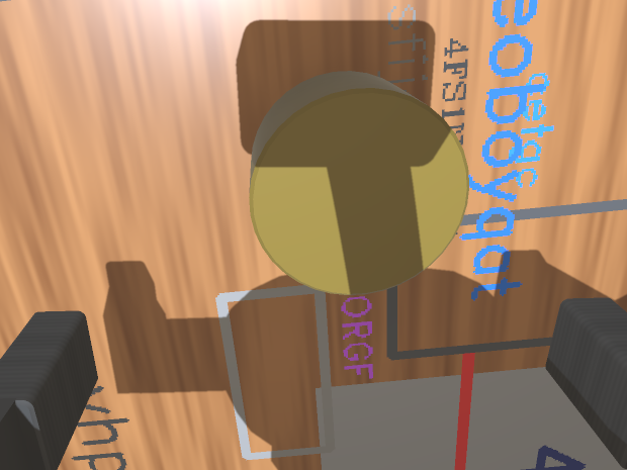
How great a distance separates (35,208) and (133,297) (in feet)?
0.115

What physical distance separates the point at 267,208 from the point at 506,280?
8.0 centimetres

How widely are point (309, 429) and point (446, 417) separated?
4.4 cm

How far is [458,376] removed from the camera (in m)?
0.163

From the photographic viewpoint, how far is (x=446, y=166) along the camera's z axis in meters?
0.104

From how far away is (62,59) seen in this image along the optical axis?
0.371 feet

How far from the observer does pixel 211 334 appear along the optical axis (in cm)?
14.8

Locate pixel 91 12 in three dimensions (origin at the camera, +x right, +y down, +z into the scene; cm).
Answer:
(-4.9, -4.9, 11.0)

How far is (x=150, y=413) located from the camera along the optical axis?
159mm

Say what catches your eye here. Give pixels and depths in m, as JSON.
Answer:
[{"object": "cylinder", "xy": [355, 184], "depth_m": 0.104}]

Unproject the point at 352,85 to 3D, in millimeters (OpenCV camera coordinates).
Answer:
(7, -29, 100)

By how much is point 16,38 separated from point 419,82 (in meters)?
0.093

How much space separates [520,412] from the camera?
0.563 ft

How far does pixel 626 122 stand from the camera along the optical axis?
0.437ft

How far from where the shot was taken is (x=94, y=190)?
0.415 ft
